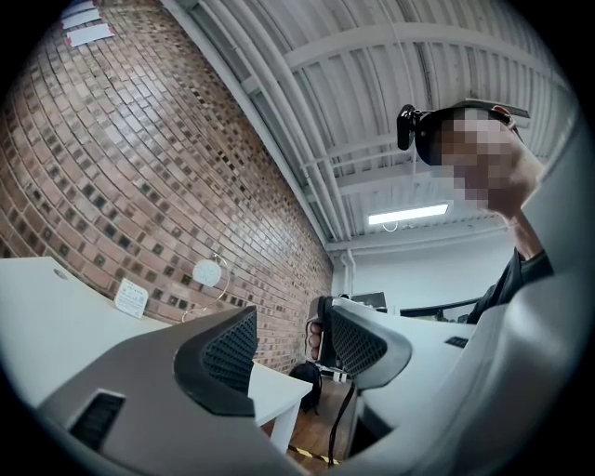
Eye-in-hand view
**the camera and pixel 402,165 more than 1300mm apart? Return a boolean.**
true

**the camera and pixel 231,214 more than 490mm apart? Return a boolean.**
true

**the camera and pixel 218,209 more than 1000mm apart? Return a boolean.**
false

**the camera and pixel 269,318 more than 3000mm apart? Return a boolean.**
false

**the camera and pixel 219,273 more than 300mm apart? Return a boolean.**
true

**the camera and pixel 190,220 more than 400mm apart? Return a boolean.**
true

